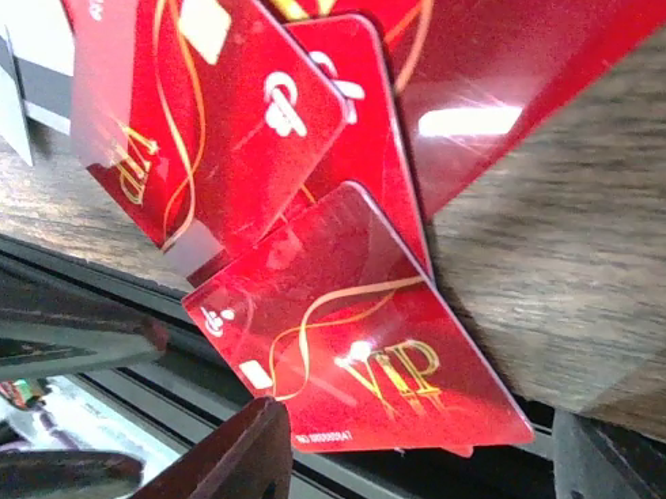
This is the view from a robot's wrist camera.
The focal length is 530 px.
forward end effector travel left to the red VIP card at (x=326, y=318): 1.8 centimetres
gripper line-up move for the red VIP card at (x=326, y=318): 1.9 centimetres to the left, 1.1 centimetres up
